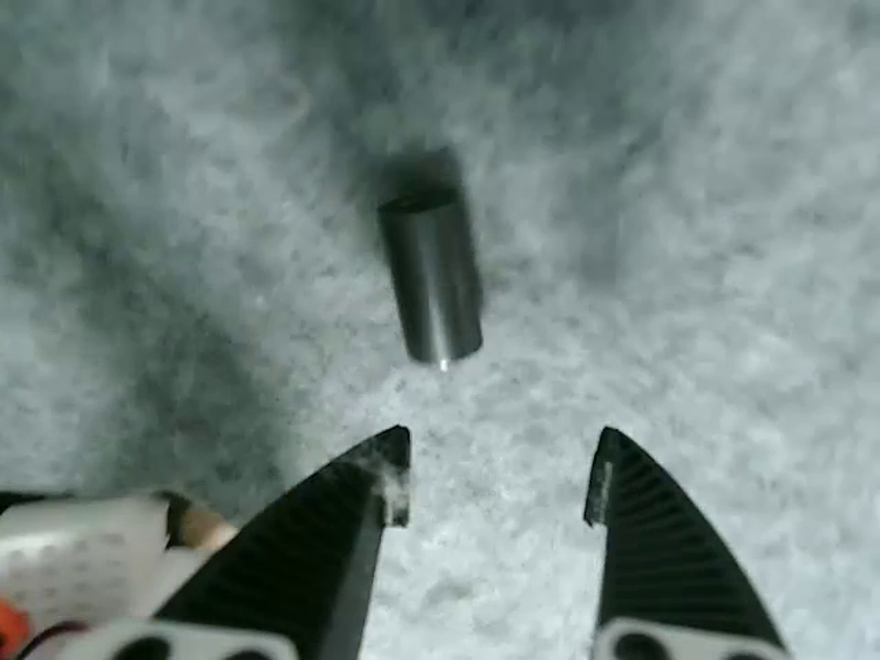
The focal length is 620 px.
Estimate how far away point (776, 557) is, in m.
0.166
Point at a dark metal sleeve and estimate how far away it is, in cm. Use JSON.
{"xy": [429, 275], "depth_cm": 13.4}
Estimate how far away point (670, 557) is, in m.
0.092
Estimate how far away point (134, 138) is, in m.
0.136
